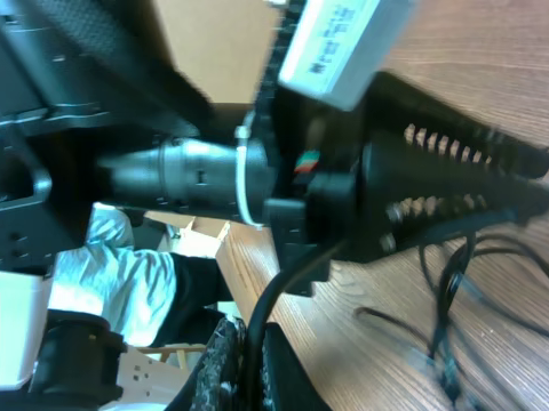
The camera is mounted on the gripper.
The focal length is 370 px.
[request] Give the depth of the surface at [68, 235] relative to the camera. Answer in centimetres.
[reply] 17 cm
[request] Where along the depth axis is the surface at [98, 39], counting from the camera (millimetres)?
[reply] 121 mm
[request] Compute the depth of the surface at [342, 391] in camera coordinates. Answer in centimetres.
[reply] 55 cm
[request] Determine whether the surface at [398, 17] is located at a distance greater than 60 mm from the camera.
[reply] yep
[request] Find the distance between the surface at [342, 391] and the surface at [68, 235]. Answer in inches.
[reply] 20 in
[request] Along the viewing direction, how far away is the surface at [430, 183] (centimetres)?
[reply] 13 cm
